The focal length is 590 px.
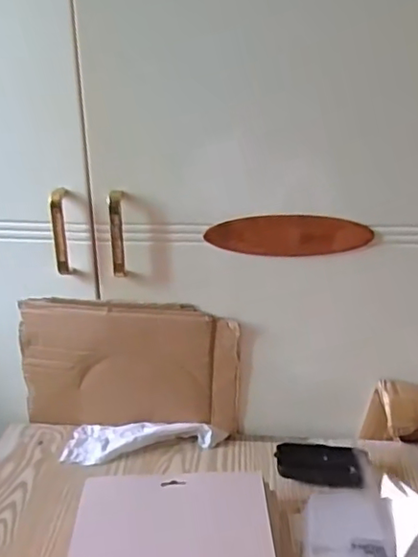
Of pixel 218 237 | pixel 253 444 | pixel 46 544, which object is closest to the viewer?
pixel 46 544

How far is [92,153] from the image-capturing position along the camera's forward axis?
0.694m

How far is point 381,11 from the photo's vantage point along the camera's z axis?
70.2cm

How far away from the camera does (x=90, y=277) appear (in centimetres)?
74.0

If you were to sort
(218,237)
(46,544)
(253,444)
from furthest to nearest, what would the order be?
(253,444) > (218,237) > (46,544)

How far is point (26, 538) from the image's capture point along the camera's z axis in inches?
24.33

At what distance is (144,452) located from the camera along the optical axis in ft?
2.478

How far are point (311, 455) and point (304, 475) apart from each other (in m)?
0.031

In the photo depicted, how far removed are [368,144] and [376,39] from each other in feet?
0.402

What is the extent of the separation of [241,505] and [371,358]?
0.288m

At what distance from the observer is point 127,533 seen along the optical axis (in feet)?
1.882

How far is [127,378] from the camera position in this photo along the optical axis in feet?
2.549

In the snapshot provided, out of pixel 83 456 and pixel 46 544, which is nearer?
pixel 46 544

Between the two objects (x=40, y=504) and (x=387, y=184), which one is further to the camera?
(x=387, y=184)

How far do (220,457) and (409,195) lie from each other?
1.347 ft

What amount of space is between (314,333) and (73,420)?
1.158 feet

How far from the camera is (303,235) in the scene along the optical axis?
691 mm

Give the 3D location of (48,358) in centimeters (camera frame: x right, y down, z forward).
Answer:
(-20.9, 10.4, 77.4)

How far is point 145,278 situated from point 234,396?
0.201m

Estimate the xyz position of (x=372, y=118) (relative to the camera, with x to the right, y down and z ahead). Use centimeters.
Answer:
(20.7, -20.2, 74.9)

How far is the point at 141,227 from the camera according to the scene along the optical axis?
700mm

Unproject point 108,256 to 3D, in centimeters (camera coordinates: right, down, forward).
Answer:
(-12.0, -2.6, 71.5)

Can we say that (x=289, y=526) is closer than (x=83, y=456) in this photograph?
Yes
